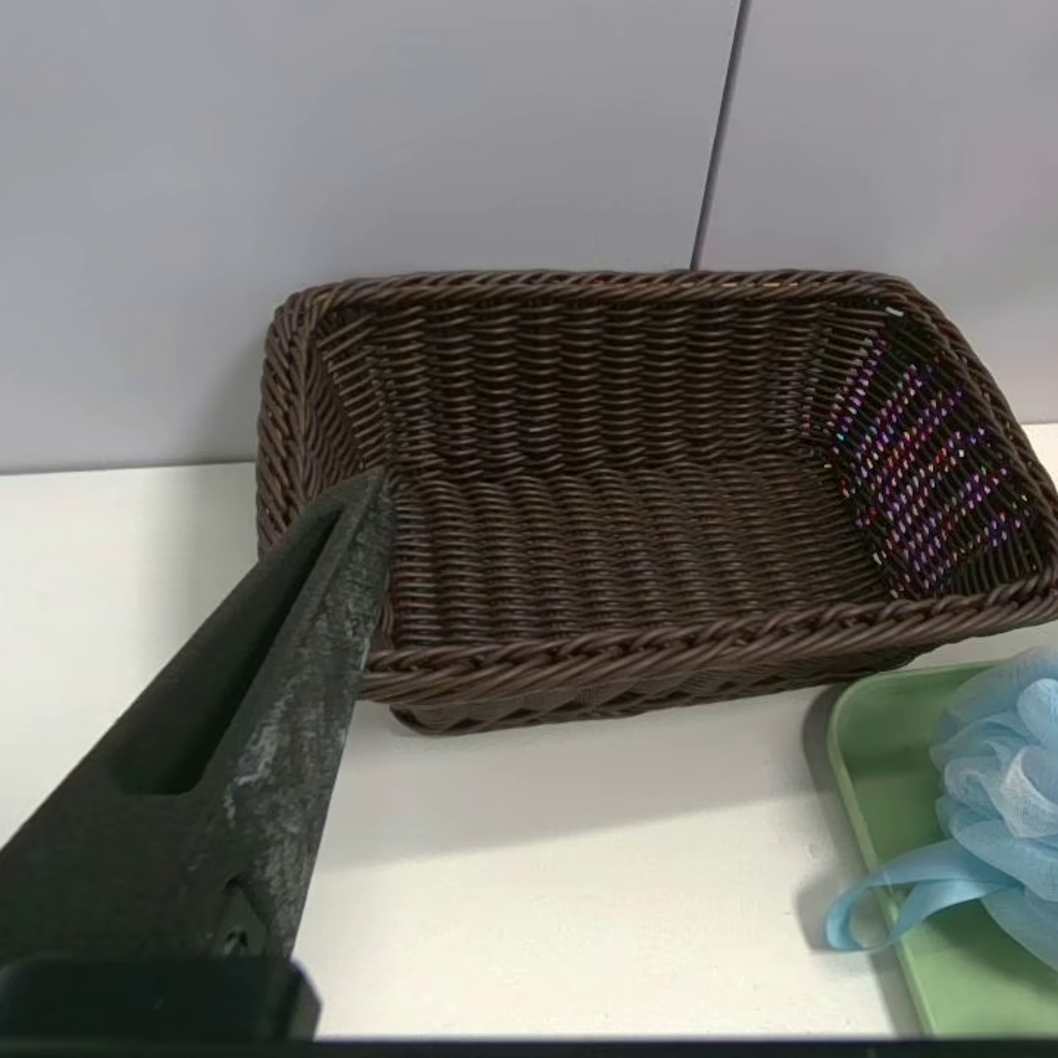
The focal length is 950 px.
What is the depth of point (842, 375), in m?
0.474
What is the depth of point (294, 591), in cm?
9.6
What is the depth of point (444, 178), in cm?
37.2
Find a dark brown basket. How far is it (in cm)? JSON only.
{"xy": [726, 497], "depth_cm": 47.3}
